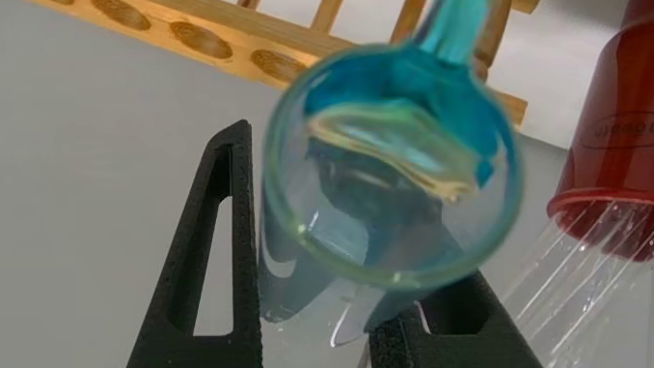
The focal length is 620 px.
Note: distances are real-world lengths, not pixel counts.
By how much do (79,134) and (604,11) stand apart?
0.31 m

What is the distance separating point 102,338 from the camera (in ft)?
1.25

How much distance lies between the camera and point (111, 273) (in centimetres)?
38.7

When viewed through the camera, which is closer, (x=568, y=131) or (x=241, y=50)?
(x=241, y=50)

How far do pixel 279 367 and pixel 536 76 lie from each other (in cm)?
22.1

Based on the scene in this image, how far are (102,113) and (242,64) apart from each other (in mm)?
235

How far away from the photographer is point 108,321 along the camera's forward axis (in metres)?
0.38

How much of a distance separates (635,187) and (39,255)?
0.34 meters

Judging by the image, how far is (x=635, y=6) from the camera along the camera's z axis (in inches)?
9.31

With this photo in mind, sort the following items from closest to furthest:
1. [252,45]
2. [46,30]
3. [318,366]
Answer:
[252,45] < [318,366] < [46,30]

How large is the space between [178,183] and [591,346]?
10.69 inches

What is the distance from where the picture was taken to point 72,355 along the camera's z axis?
377 mm

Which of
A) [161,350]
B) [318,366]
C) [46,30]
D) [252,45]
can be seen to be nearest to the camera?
[161,350]

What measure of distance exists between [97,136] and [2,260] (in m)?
0.10

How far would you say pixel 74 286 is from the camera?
38.4cm

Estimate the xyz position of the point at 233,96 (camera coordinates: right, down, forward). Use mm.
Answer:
(-63, -59, 412)

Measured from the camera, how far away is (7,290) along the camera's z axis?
0.38 m

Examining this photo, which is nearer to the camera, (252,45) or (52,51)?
(252,45)

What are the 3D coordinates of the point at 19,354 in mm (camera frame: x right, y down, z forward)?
(-194, 108, 375)

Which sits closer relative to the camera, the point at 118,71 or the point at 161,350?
the point at 161,350

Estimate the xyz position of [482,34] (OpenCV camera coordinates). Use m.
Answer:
(0.048, -0.047, 0.200)

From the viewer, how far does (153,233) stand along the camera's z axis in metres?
0.39

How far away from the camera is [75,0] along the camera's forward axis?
203 millimetres
